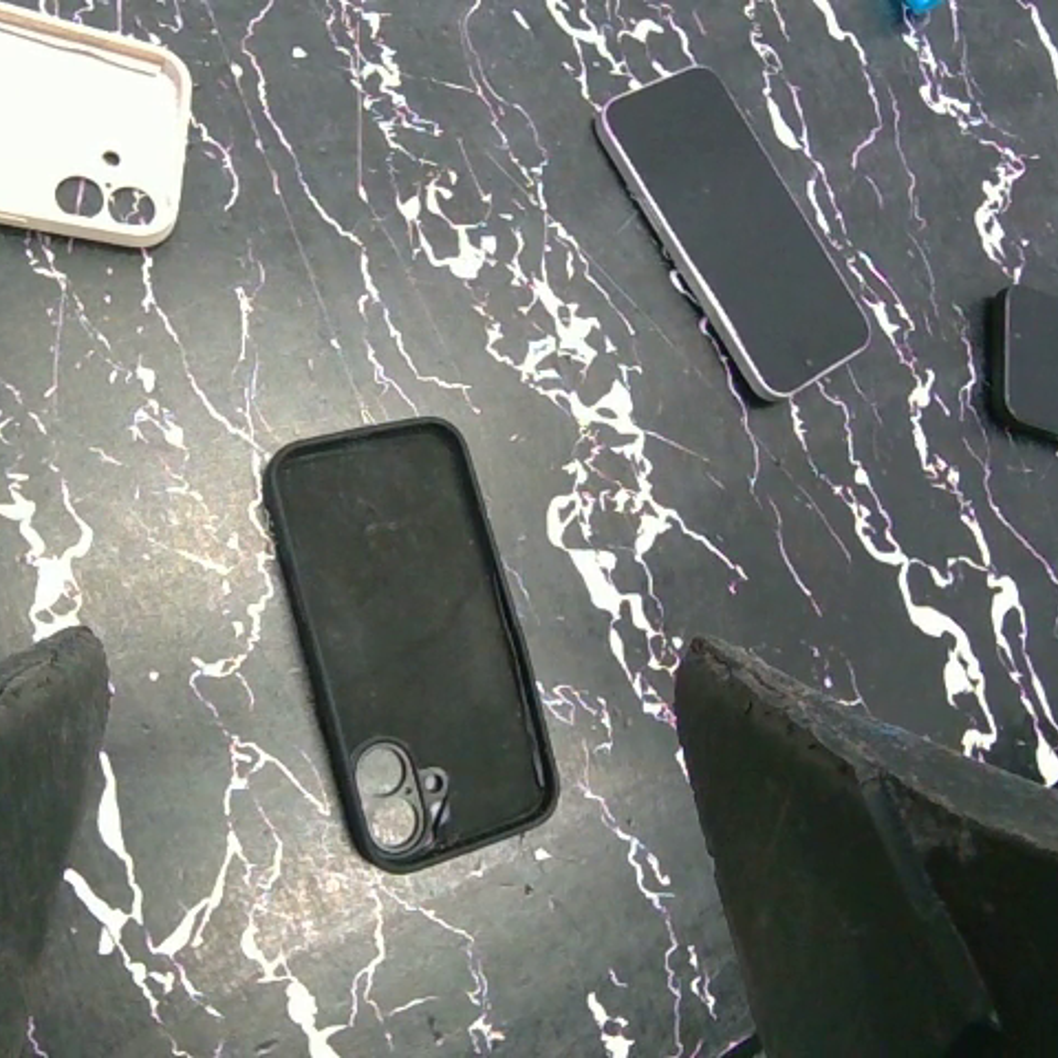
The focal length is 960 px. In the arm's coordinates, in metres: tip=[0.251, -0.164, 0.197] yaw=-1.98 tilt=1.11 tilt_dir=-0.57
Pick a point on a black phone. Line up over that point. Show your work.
Black phone: at (1054, 397)
Going straight down, the gripper lands at: (223, 697)
Gap right in the image ≈ 0.385 m
Gap up in the image ≈ 0.147 m
Image right, in the arm's axes = (cos(yaw), sin(yaw)) = (cos(-1.98), sin(-1.98)) = (-0.398, -0.917)
Image up, in the arm's axes = (-sin(yaw), cos(yaw)) = (0.917, -0.398)
Move = gap right × image right + gap up × image up = 0.385 × (-0.398, -0.917) + 0.147 × (0.917, -0.398) = (-0.018, -0.412) m
Goal = tip + move = (0.251, -0.164) + (-0.018, -0.412) = (0.233, -0.576) m
Length of the move = √((-0.018)² + (-0.412)²) = 0.412 m
Already lined up (within 0.02 m)? 0.412 ≥ 0.02, so no
